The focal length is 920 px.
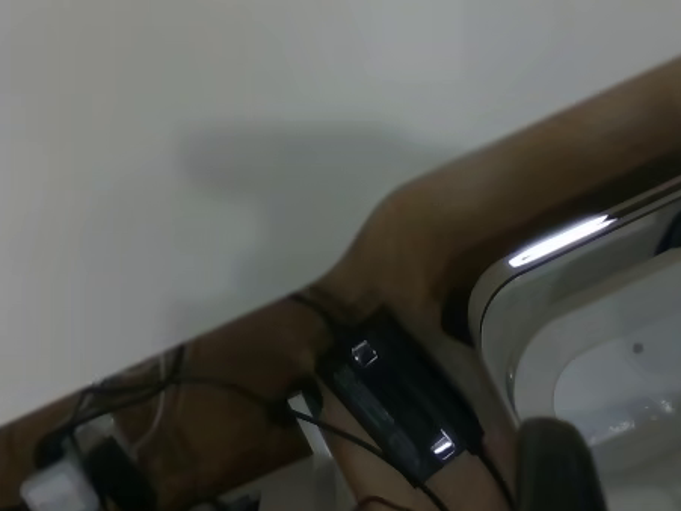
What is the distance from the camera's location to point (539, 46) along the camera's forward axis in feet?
1.37

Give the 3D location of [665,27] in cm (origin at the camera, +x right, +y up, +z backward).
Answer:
(14.7, 10.3, -41.5)

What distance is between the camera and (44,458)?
17.54 inches

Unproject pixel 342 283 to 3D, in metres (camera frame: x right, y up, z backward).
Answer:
(0.001, -0.013, -0.431)

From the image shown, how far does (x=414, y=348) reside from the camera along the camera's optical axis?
0.43 metres

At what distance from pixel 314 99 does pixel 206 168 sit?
0.193 ft

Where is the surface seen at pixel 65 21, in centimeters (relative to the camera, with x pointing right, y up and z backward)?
(-12.0, 10.3, -41.9)

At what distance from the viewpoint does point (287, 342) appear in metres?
0.44

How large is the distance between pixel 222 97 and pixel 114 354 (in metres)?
0.13

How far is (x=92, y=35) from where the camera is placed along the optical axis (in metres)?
0.42

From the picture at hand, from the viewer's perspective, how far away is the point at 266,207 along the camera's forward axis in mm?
428

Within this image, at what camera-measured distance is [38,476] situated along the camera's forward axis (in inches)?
17.54

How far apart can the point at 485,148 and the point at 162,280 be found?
6.33 inches

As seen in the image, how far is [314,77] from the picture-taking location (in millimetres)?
420

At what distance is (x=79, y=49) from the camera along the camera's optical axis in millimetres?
421

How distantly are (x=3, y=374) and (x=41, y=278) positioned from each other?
4.8cm

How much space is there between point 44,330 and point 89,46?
0.429 feet

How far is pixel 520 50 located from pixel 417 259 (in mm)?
105
